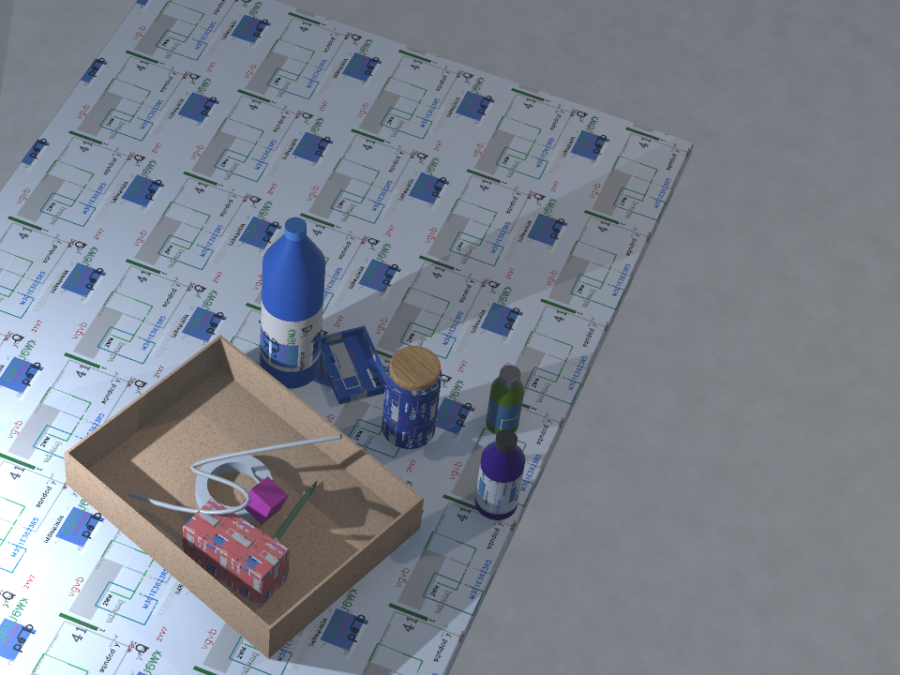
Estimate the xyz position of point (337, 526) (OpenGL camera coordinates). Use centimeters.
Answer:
(-15.8, -26.4, -334.1)

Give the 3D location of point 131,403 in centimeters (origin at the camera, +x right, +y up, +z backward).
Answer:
(-44.7, -9.3, -335.6)

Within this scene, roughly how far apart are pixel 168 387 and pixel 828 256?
1959 millimetres

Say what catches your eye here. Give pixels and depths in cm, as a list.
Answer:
- jar [412,397]: 333.6 cm
- pencil [294,512]: 334.0 cm

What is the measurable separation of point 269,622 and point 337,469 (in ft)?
0.891

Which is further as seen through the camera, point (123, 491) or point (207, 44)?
point (207, 44)

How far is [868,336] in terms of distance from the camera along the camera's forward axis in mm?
4824

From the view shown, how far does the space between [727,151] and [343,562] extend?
7.061 ft

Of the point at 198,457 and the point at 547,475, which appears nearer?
the point at 198,457

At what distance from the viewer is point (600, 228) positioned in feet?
12.246

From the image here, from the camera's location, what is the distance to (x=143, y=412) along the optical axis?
3.395 m

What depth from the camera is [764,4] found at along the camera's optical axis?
5412 mm

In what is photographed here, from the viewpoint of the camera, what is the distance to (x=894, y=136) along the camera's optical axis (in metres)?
5.182

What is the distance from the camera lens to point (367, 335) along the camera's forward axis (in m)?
3.544

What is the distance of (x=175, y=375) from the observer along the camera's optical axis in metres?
3.404

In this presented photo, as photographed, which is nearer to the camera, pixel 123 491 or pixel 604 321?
pixel 123 491

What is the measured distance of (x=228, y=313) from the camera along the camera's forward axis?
11.703 ft

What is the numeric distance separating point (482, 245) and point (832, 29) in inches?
76.78
